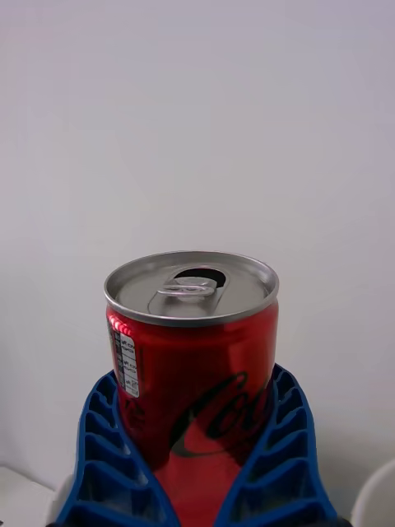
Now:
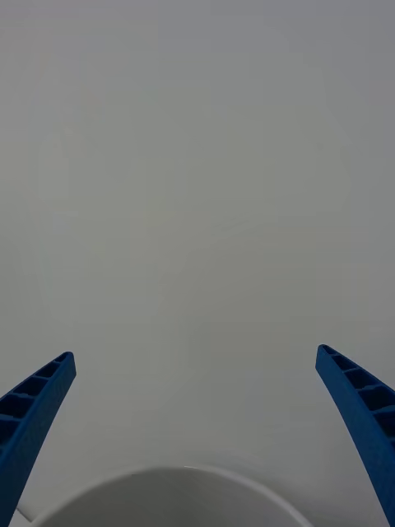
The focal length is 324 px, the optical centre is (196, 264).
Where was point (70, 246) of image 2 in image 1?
[80, 273]
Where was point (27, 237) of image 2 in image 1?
[46, 272]
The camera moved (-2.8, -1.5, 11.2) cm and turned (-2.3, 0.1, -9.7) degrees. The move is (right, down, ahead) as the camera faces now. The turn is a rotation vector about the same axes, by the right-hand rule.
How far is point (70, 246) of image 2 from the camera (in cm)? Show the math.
Same point in image 1: (80, 273)
Lens distortion: small
With the camera's turn undone = (80, 273) rotated by (2.3, -0.1, 9.7) degrees = (81, 240)
Disparity in x = 81 - 70 = 11 px
Pixels from centre = 81 - 196 = -115 px
Depth = (focal length * move right - pixels from centre * move ahead) / disparity = (324 * (-2.8) - (-115) * 11.2) / 11 = (-907.2 - (-1288)) / 11 = 380.8 / 11 = 34.6 cm
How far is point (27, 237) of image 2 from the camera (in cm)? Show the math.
Same point in image 1: (46, 272)
Lens distortion: small
With the camera's turn undone = (46, 272) rotated by (2.3, -0.1, 9.7) degrees = (47, 234)
Disparity in x = 47 - 27 = 20 px
Pixels from centre = 47 - 196 = -149 px
Depth = (focal length * move right - pixels from centre * move ahead) / disparity = (324 * (-2.8) - (-149) * 11.2) / 20 = (-907.2 - (-1668.8)) / 20 = 761.6 / 20 = 38.1 cm
